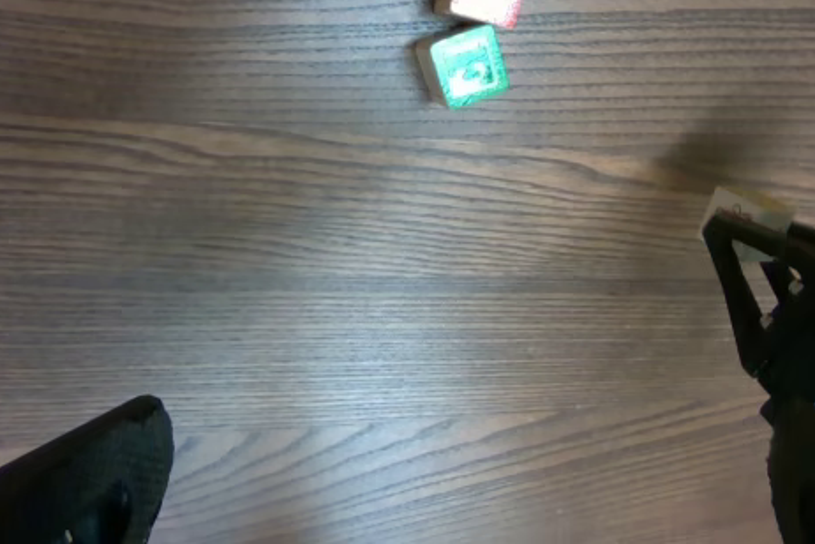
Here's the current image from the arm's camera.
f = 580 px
Operator: How far is the fingertip position from the green-bordered block located at (463, 59)?
A. 8.7cm B. 18.3cm
Robot: B
